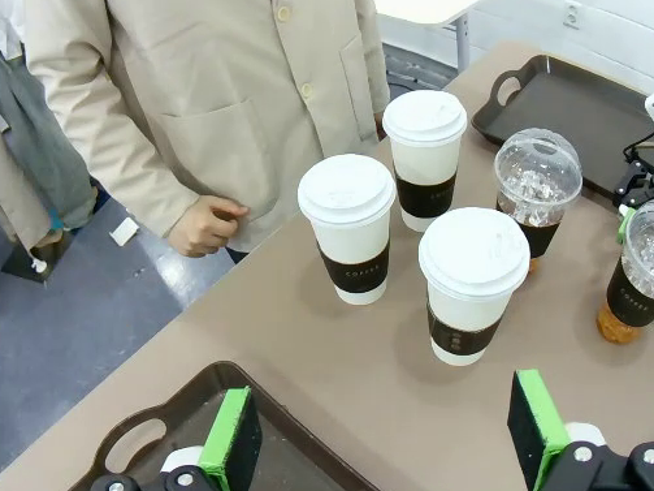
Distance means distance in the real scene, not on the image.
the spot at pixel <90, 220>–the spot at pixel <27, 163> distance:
16.8 inches
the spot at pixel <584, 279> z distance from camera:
20.1 inches
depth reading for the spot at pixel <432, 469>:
16.2 inches
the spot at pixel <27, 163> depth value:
68.0 inches
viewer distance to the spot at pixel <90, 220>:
80.3 inches
